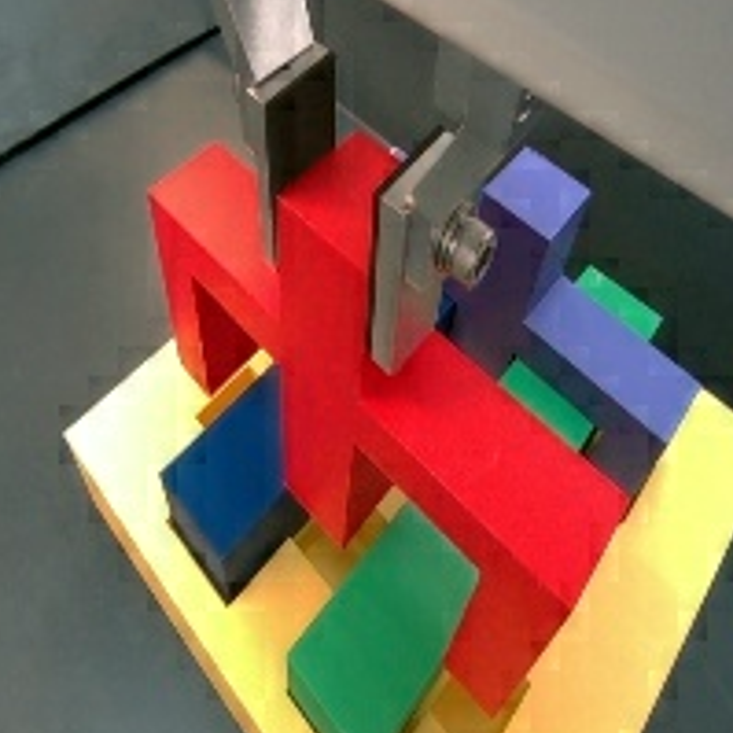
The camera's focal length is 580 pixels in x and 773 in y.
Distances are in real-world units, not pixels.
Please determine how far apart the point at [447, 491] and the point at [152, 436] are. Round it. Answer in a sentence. I get 16cm.
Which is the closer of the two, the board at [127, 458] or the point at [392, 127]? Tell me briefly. Looks like the board at [127, 458].
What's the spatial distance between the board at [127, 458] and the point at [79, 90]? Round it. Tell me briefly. About 30cm apart.
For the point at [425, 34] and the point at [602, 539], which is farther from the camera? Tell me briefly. The point at [425, 34], by depth.
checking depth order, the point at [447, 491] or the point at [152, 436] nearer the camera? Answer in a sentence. That would be the point at [447, 491].
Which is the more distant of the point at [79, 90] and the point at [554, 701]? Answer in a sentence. The point at [79, 90] is the more distant one.
